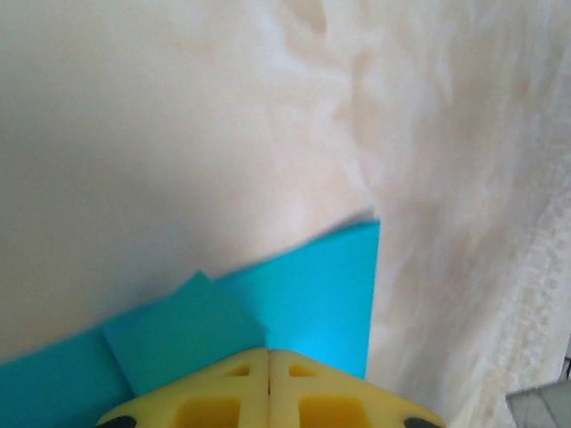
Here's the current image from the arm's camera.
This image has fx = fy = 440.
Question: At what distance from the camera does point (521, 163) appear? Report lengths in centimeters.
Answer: About 22.0 cm.

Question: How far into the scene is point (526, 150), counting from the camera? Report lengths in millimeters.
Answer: About 222 mm.

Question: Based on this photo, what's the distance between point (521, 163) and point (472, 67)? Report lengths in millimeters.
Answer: About 93 mm.

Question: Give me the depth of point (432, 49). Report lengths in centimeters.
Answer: About 12.5 cm.

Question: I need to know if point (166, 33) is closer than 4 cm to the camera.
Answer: Nope.

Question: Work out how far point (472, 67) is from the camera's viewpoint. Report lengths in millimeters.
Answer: About 148 mm.

